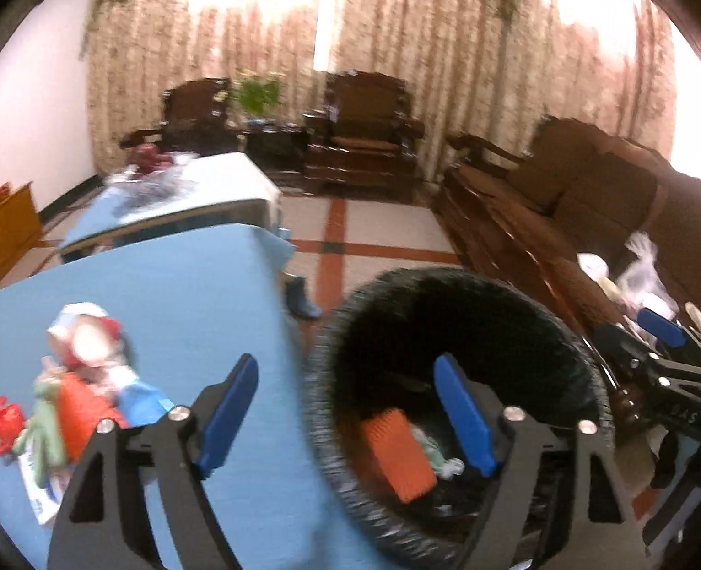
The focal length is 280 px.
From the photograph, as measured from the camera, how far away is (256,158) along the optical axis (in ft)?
6.87

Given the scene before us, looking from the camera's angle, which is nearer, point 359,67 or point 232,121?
point 359,67

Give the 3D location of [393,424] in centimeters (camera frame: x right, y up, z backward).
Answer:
(5.7, -18.3, -33.7)

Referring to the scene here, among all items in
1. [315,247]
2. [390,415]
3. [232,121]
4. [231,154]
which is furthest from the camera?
[232,121]

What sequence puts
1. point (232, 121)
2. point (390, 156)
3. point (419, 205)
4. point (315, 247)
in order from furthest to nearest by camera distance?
1. point (232, 121)
2. point (419, 205)
3. point (390, 156)
4. point (315, 247)

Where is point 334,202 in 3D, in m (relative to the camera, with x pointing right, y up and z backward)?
(-0.108, 0.568, -1.875)

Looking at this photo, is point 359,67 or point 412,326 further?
point 359,67

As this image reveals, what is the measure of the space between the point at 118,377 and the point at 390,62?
280.9 centimetres

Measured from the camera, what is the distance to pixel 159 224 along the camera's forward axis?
1.672ft

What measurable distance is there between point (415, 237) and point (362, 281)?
0.56 m

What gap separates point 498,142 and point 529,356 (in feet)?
9.04

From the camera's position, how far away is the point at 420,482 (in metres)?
0.28

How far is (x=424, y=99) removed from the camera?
84.57 inches

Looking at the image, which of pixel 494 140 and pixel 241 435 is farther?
pixel 494 140

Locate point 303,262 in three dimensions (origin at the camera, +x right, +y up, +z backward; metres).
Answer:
(-0.216, 0.103, -1.272)

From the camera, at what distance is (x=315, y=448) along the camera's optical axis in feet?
0.54

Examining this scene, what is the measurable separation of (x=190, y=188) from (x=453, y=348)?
70.8 centimetres

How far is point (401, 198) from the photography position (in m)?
1.98

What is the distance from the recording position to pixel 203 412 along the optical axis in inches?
2.78

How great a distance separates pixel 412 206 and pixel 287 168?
1024 mm

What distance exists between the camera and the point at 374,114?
207.3 centimetres

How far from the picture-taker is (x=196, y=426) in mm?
65

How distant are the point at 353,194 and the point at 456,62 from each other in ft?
5.68
